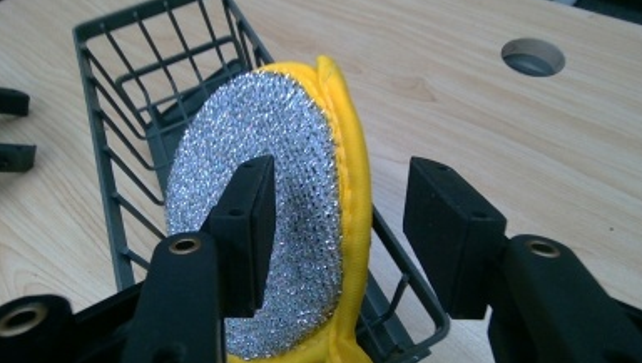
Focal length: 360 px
| point (315,240) vs point (9,144) closest | point (315,240) |
| 3D distance between point (9,144) and point (315,240) | 28 cm |
| Euclidean distance point (19,164) to point (315,22) | 28 cm |
